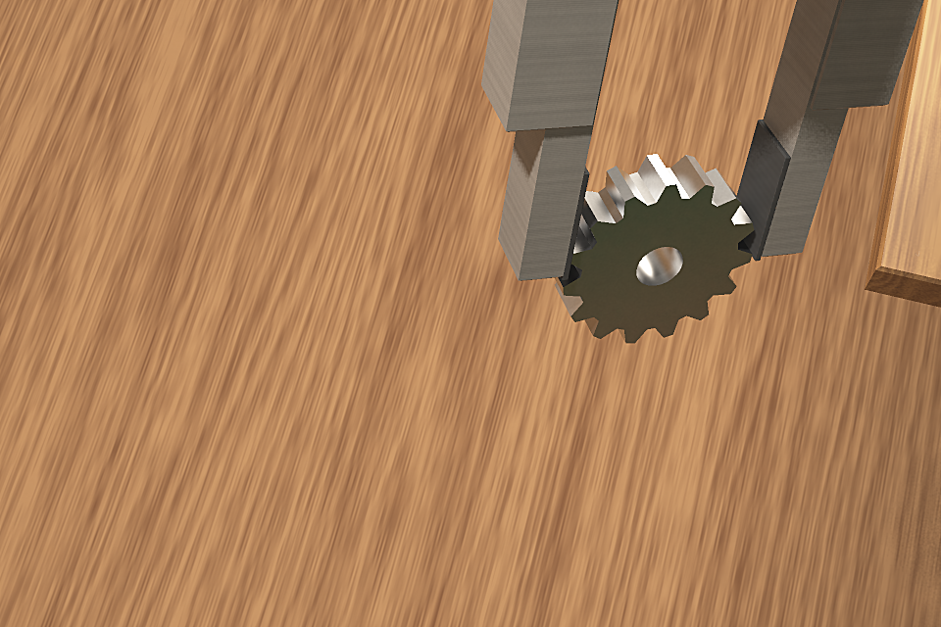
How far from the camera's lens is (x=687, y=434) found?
5.682 ft

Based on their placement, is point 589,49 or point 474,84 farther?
point 474,84

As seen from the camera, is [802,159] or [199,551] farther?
[199,551]

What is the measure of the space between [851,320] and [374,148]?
0.57m

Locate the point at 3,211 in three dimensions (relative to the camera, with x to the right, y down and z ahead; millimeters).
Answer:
(-527, -116, 1832)

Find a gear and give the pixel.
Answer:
[655,249]

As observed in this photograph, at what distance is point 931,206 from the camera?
0.86m

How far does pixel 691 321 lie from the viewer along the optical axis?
1.78 m

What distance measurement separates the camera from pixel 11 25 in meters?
1.93

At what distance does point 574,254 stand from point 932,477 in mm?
1371

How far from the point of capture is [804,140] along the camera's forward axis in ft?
1.42

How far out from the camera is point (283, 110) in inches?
74.09

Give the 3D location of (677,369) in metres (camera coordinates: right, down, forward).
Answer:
(0.225, 0.061, 1.760)

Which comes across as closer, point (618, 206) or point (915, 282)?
point (618, 206)

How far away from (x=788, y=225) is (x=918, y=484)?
133.4cm

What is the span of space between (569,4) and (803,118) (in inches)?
3.23

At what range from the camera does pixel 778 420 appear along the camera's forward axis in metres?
1.74

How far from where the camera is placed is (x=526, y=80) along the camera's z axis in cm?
39.0
